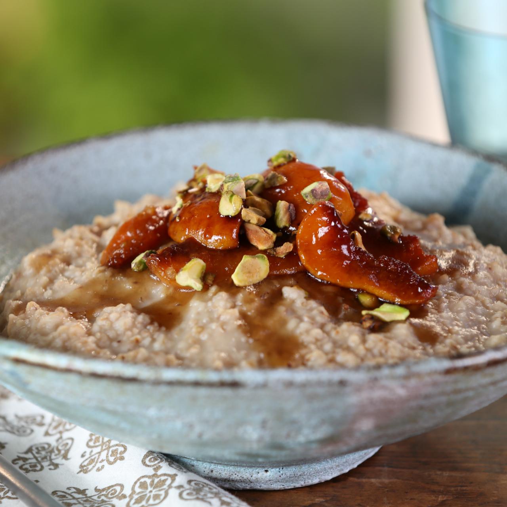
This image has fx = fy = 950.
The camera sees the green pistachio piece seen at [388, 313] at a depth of 337 mm.
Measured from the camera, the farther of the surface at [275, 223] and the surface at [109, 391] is the surface at [275, 223].
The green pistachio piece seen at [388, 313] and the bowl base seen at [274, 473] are 71 mm apart.
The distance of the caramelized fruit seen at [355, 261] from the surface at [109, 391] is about 107 mm.
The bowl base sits 342 mm from the camera.
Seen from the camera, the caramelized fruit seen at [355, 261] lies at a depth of 348 mm.
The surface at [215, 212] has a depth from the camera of 364 mm.
